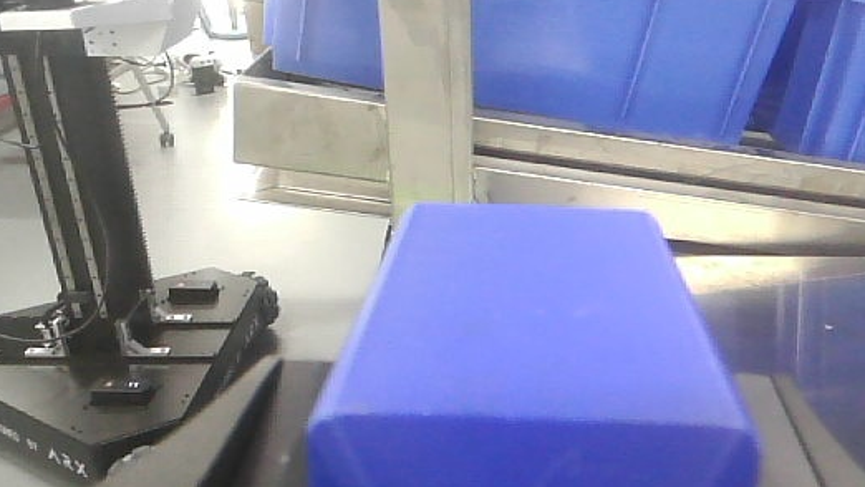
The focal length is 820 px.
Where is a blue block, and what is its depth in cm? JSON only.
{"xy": [531, 416], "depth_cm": 7.2}
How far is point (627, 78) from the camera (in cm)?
71.7
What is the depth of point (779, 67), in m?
0.761
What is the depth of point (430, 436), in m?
0.072
